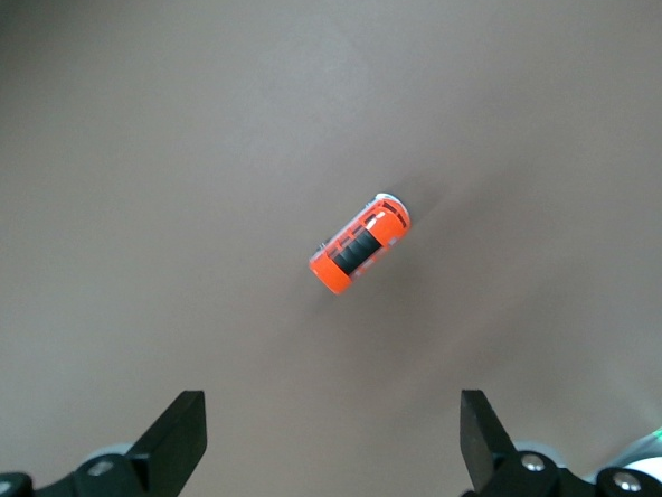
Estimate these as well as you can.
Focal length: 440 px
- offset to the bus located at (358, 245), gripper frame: 0.3 in to the right / 1.0 in up / 11.7 in forward
